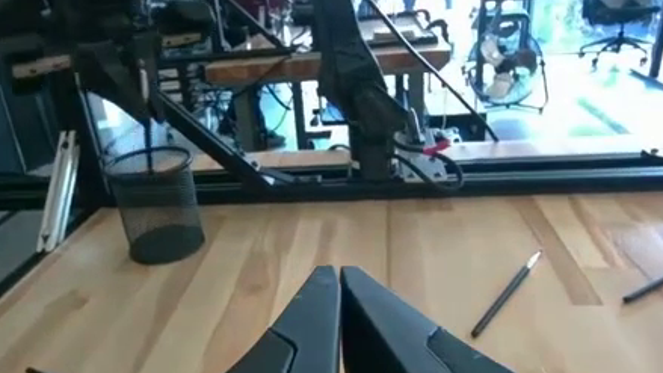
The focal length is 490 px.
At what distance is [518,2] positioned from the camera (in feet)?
12.611

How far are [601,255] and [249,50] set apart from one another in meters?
1.436

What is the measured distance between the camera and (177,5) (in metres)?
0.443

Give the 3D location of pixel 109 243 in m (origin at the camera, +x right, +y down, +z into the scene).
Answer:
(-0.253, 0.065, 0.542)

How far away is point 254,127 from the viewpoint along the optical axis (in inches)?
68.19

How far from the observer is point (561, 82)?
410.1cm

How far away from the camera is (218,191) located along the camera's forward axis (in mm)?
616

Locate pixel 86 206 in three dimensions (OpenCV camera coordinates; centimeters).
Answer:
(-31.9, 2.6, 62.0)

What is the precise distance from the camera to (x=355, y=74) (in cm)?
54.0

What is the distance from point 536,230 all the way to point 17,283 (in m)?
0.530

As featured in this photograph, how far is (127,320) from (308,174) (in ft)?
1.011

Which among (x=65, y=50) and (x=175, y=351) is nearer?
(x=175, y=351)

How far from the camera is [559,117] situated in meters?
3.306

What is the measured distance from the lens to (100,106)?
23.78 inches

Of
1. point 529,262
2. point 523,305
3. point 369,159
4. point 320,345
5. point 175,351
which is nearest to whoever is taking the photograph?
point 320,345

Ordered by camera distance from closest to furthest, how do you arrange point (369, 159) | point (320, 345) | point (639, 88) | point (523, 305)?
point (320, 345) < point (523, 305) < point (369, 159) < point (639, 88)

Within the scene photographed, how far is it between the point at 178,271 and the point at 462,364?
0.454 meters

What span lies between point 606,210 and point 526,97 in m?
3.240

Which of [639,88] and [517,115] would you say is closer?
[517,115]

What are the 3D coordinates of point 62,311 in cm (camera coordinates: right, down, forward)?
(-24.5, 11.4, 42.7)

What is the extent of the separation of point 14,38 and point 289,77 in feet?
3.935

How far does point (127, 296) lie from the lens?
0.445 metres

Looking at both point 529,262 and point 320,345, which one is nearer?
point 320,345
